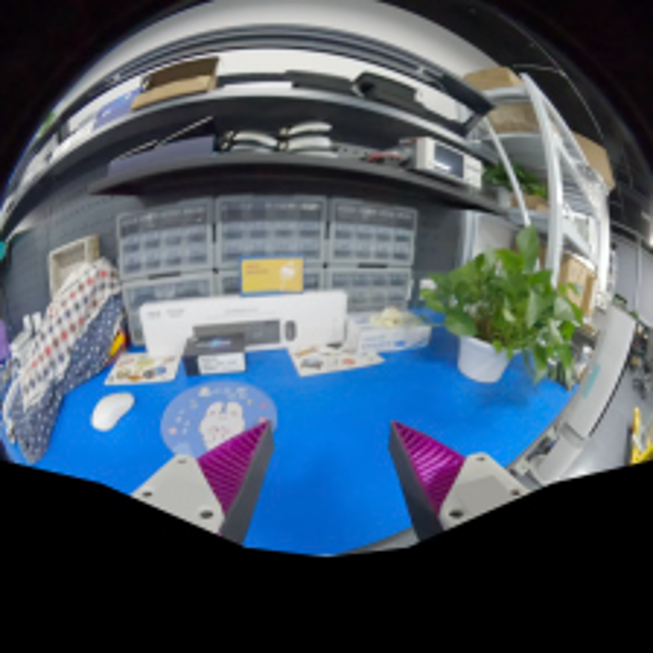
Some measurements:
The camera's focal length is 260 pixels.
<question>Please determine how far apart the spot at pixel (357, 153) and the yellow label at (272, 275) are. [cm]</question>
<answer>52.5</answer>
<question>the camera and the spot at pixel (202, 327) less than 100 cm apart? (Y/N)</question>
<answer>Y</answer>
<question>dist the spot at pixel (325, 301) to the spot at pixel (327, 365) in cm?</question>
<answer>16.1</answer>
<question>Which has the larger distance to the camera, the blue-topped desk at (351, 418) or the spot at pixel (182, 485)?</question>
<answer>blue-topped desk at (351, 418)</answer>
